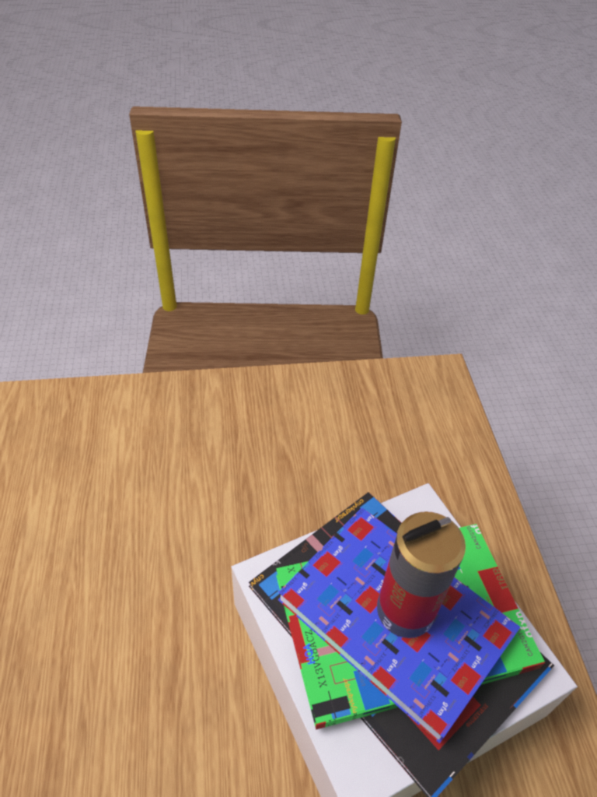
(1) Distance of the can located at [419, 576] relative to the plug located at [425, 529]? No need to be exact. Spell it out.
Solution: four centimetres
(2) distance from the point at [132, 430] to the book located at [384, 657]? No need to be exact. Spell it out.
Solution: forty-eight centimetres
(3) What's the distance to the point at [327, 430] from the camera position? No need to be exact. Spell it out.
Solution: ninety-two centimetres
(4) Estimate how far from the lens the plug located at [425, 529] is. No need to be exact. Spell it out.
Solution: fifty-one centimetres
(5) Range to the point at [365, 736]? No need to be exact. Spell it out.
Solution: fifty-eight centimetres
